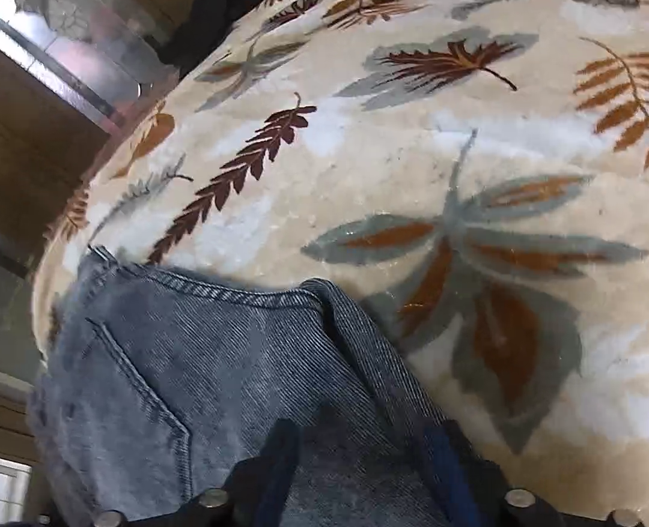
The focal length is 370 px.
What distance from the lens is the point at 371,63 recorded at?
30.6 centimetres

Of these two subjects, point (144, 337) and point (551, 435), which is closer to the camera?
point (551, 435)

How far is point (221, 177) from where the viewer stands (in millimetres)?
315

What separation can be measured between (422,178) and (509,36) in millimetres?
184

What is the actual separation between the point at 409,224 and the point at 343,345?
0.079m

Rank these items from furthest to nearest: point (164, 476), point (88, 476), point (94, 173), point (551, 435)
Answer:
1. point (94, 173)
2. point (88, 476)
3. point (164, 476)
4. point (551, 435)

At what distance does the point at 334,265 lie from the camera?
0.202 meters

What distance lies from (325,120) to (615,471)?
0.291 meters

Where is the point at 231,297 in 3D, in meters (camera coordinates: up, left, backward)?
(-0.016, 0.047, -0.183)

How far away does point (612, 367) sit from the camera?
0.108 meters

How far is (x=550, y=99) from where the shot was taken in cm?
18.8

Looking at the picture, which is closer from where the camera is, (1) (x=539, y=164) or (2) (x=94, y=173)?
(1) (x=539, y=164)

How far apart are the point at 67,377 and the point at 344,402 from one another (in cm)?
20.1

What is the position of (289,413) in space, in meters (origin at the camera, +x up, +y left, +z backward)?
(-0.060, 0.015, -0.140)

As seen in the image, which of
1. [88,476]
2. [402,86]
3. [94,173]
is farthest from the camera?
[94,173]

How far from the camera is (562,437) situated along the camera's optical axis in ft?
0.348

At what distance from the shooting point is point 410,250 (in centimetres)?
18.3

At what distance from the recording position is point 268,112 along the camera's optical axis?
33.6cm

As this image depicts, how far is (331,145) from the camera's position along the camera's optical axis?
0.852ft

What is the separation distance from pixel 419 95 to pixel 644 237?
0.180 meters

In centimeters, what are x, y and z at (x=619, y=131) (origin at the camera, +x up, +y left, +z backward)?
(8.7, -16.3, -15.3)

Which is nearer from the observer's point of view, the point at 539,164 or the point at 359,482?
the point at 359,482

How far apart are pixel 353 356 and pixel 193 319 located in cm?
9.2
